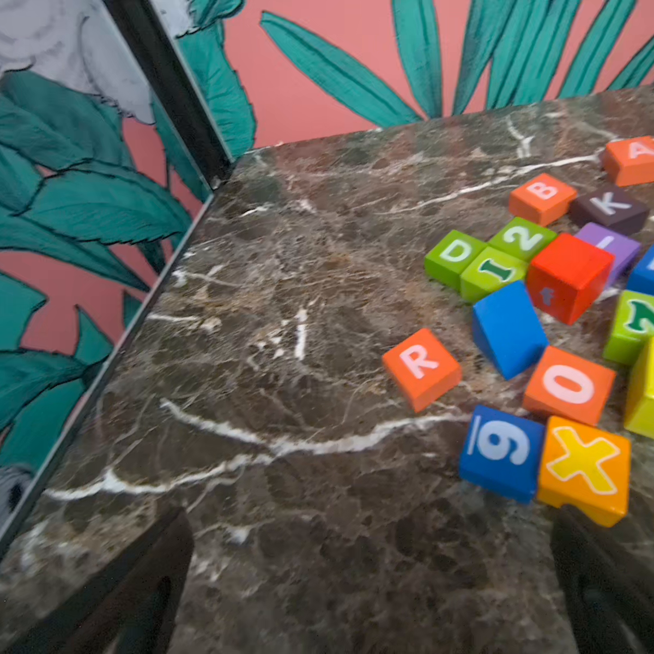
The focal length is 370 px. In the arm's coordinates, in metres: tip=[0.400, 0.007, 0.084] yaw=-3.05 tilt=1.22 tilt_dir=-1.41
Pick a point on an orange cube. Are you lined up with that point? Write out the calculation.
Orange cube: pixel (421, 364)
Spot straight below the gripper: (405, 578)
Gap right in the picture ~ 0.017 m
Gap up in the picture ~ 0.082 m
Picture right, in the arm's axes = (cos(yaw), sin(yaw)) = (cos(-3.05), sin(-3.05)) = (-0.996, -0.091)
Picture up, in the arm's axes = (-sin(yaw), cos(yaw)) = (0.091, -0.996)
Move = gap right * picture right + gap up * picture up = 0.017 * (-0.996, -0.091) + 0.082 * (0.091, -0.996) = (-0.009, -0.083) m
Target = tip + move = (0.400, 0.007) + (-0.009, -0.083) = (0.391, -0.076) m
Distance to move = sqrt((-0.009)**2 + (-0.083)**2) = 0.083 m
Lined up (within 0.02 m)? 0.083 >= 0.02, so no
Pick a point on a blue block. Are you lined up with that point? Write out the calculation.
Blue block: pixel (501, 455)
Spot straight below the gripper: (405, 578)
Gap right in the picture ~ 0.045 m
Gap up in the picture ~ 0.035 m
Picture right, in the arm's axes = (cos(yaw), sin(yaw)) = (cos(-3.05), sin(-3.05)) = (-0.996, -0.091)
Picture up, in the arm's axes = (-sin(yaw), cos(yaw)) = (0.091, -0.996)
Move = gap right * picture right + gap up * picture up = 0.045 * (-0.996, -0.091) + 0.035 * (0.091, -0.996) = (-0.042, -0.039) m
Target = tip + move = (0.400, 0.007) + (-0.042, -0.039) = (0.358, -0.032) m
Distance to move = sqrt((-0.042)**2 + (-0.039)**2) = 0.057 m
Lined up (within 0.02 m)? 0.057 >= 0.02, so no
